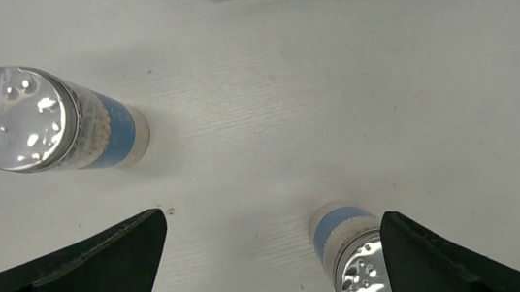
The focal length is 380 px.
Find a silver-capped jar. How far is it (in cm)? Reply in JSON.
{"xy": [44, 123], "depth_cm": 19.7}
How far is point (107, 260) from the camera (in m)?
0.10
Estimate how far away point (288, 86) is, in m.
0.35
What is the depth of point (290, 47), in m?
0.34
